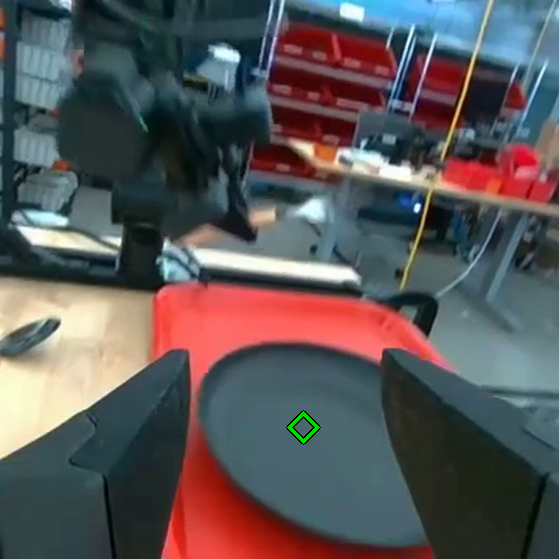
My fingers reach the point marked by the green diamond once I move 2.0 inches to the right, 8.9 inches down and 11.0 inches forward.
